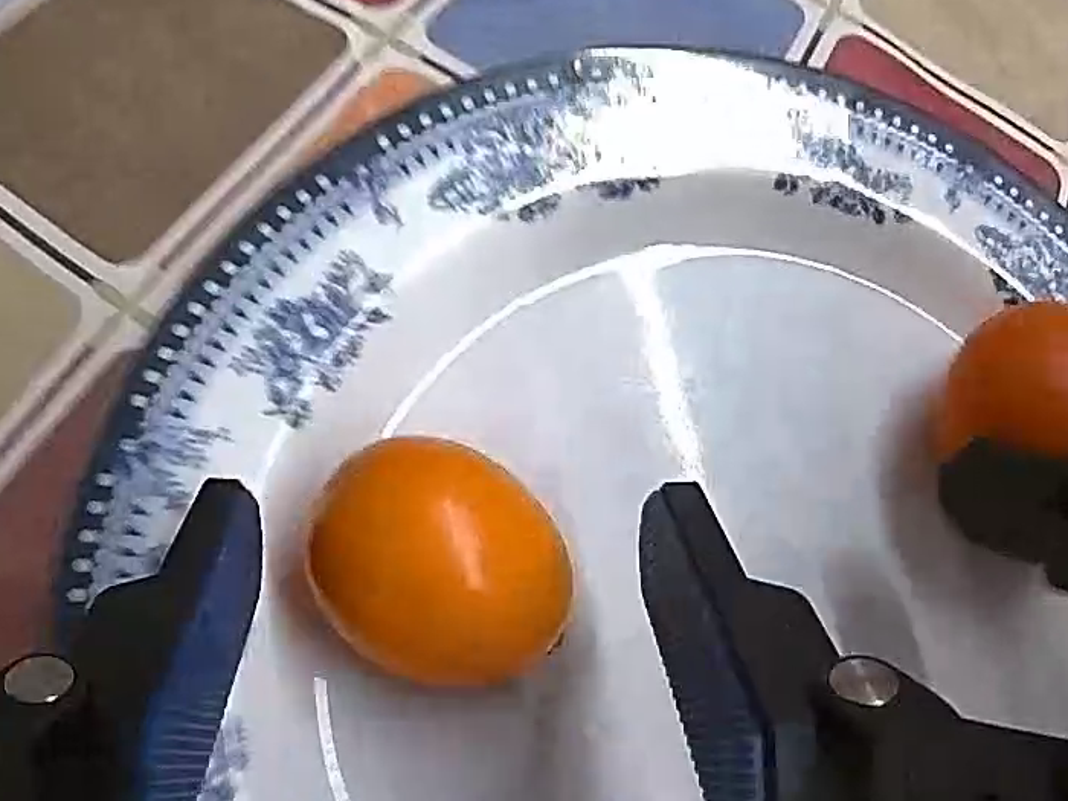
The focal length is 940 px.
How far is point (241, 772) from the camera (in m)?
0.114
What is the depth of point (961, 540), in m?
0.145
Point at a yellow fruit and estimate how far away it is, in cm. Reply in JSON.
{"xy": [440, 568], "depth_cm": 11.2}
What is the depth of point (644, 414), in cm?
15.1
